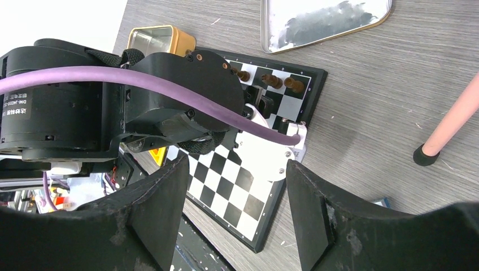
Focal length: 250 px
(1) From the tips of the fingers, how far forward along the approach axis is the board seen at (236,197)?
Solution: 92 millimeters.
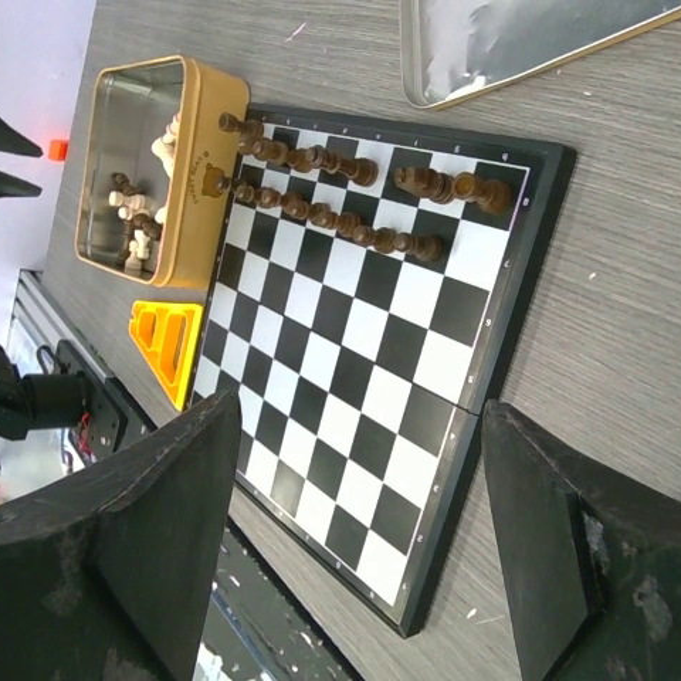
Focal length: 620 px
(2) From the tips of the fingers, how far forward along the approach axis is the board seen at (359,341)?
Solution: 163 millimeters.
